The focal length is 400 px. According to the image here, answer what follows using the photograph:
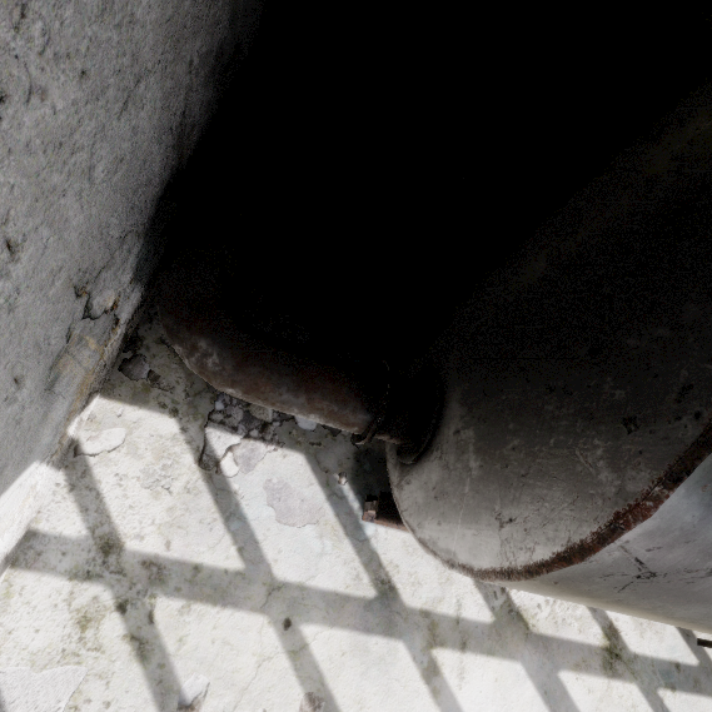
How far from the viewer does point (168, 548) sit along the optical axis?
3.40 metres

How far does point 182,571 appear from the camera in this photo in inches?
133

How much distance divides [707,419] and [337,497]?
322 cm

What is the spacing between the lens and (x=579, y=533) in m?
1.77

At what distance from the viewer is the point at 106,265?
2.85 m

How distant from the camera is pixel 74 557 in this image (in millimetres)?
3159

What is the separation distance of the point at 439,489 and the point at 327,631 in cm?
184

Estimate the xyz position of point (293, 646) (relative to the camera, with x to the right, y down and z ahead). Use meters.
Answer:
(-0.54, 2.47, 3.47)

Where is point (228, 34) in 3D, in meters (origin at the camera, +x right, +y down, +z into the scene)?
(-1.22, -3.06, 3.70)

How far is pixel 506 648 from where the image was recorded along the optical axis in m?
4.10

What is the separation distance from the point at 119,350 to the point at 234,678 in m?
2.97

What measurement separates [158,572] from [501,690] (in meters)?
3.38

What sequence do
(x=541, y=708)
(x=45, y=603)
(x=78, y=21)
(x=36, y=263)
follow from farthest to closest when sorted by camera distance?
(x=541, y=708) > (x=45, y=603) > (x=36, y=263) > (x=78, y=21)

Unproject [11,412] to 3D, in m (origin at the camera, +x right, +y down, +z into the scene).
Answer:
(-2.00, 0.33, 2.29)

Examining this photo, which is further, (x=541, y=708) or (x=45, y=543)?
(x=541, y=708)

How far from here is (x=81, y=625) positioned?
9.95 feet

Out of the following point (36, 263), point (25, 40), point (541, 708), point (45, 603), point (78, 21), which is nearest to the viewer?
point (25, 40)

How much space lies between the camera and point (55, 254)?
2.16 m

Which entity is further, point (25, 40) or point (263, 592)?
point (263, 592)

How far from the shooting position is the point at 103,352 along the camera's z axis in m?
3.36

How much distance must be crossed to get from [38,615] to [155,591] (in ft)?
2.59

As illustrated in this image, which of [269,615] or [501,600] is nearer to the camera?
[269,615]

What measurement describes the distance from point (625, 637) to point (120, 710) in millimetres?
5023
